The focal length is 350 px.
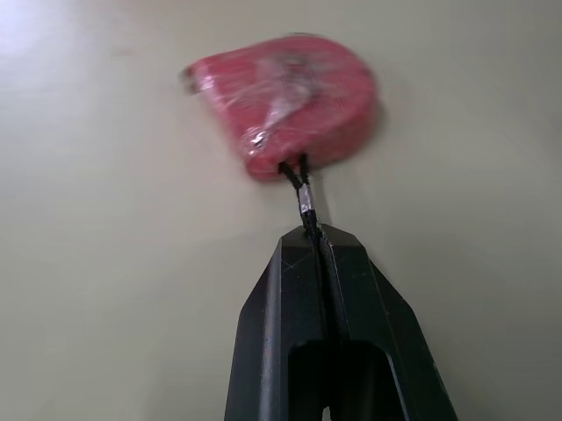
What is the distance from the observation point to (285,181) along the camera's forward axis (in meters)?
0.11

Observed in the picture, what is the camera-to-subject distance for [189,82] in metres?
0.14

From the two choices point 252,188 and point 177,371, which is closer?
point 177,371

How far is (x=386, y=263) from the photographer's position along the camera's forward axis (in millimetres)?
93

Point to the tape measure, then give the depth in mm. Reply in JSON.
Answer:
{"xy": [289, 105], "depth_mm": 113}

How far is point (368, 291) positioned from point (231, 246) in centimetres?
4.6

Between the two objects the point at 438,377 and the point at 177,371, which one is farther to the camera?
the point at 177,371

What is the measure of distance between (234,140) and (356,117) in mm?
40

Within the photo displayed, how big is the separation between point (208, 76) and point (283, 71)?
0.03 m

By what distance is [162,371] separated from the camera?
0.264 feet

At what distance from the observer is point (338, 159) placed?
0.382 feet

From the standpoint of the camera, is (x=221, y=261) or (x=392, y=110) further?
(x=392, y=110)

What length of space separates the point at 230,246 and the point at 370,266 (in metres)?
0.04

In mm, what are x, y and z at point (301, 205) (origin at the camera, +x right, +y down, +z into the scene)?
(6, -1, 103)

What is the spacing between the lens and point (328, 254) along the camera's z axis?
0.08 m

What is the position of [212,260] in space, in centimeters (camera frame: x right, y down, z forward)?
(-1.9, 1.4, 9.7)

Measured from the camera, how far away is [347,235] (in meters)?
0.09

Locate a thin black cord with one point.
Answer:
(298,185)

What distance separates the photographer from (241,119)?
111 mm
